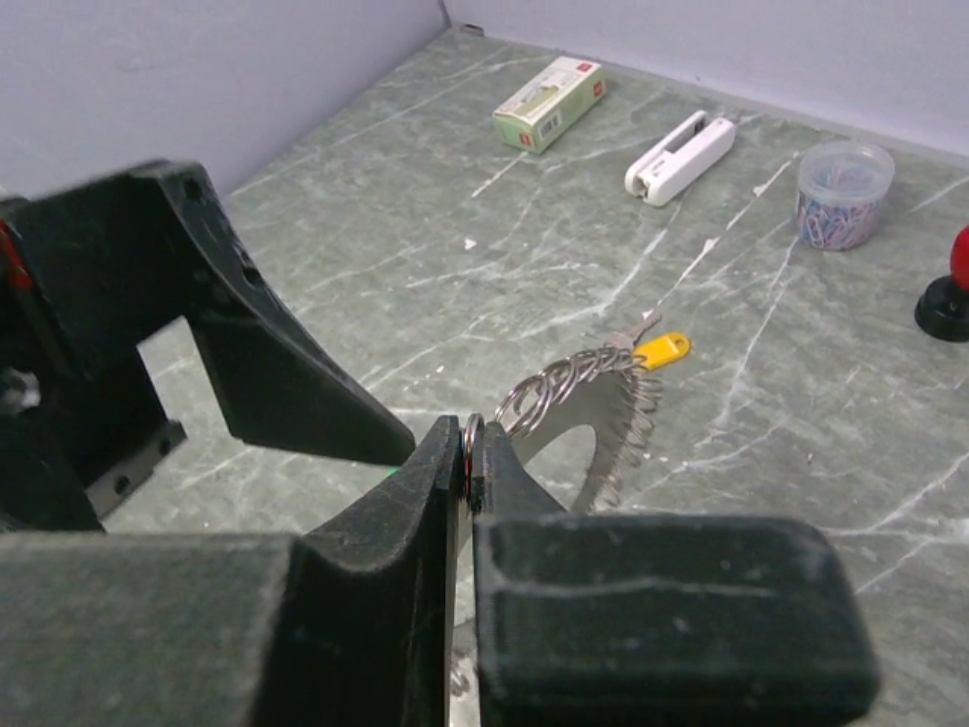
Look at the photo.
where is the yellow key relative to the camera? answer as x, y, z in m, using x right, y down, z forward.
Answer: 0.126, -0.008, 0.427
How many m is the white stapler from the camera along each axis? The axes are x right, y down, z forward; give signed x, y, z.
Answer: 0.173, -0.184, 0.504
